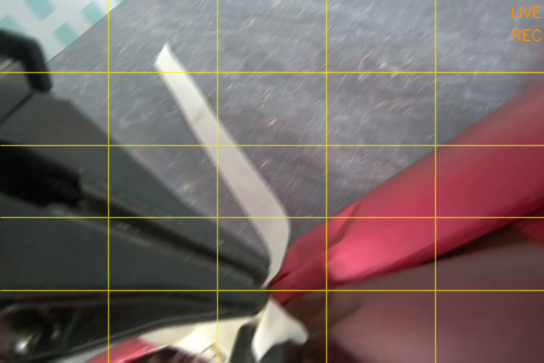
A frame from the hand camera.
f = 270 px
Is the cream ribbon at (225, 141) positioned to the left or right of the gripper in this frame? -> left
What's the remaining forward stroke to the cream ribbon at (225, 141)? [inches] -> 5.4
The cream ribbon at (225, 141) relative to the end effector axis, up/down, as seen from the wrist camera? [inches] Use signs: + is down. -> -1.0
